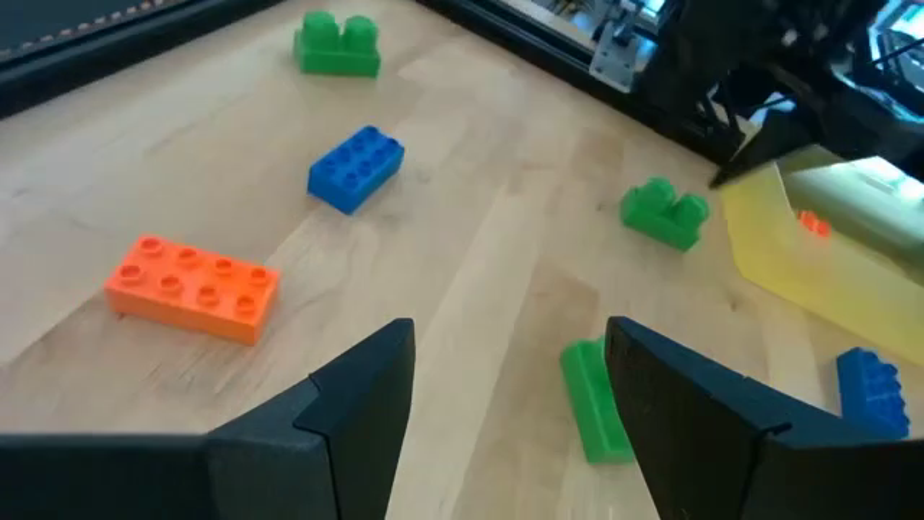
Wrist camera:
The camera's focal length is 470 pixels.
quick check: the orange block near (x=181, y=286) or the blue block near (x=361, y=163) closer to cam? orange block
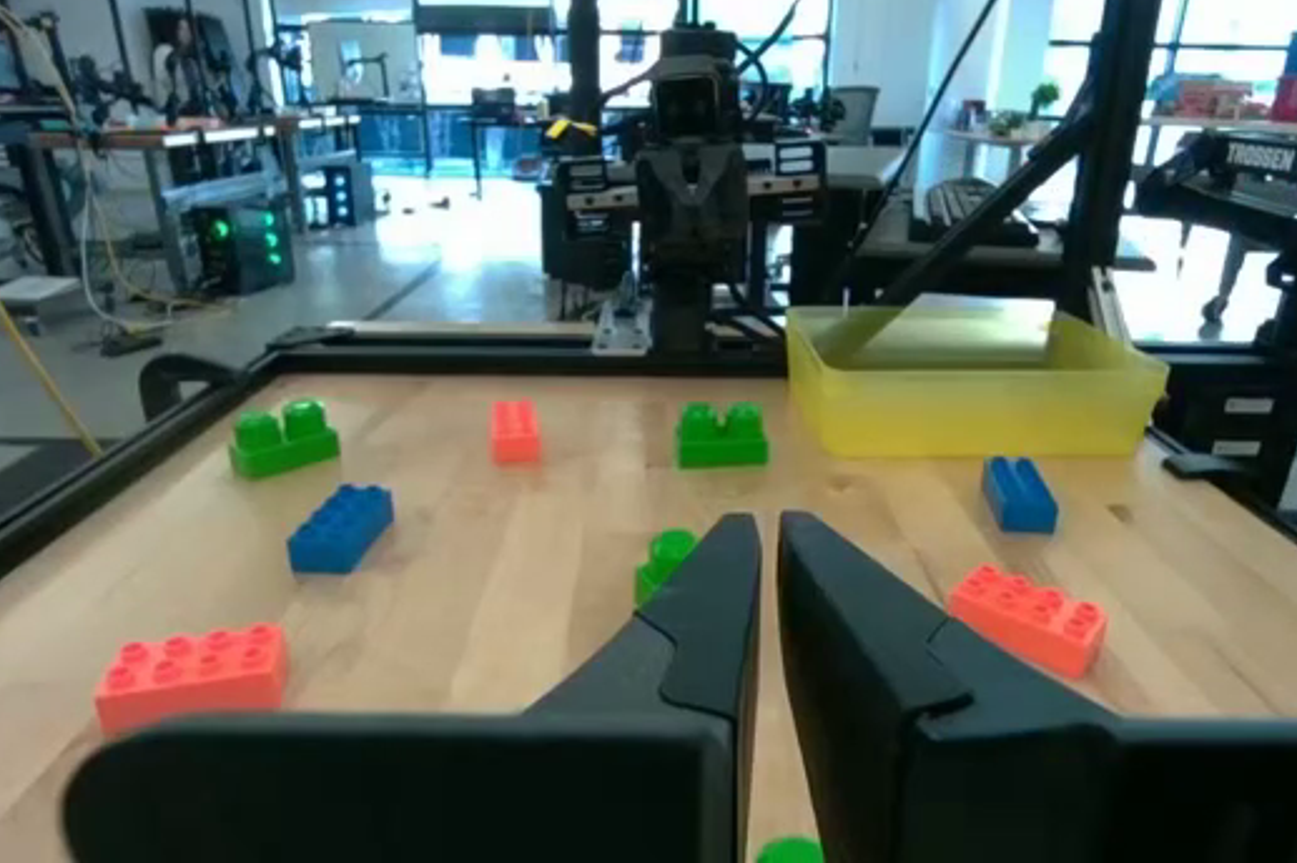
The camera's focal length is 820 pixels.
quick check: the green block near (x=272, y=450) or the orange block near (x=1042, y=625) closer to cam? orange block
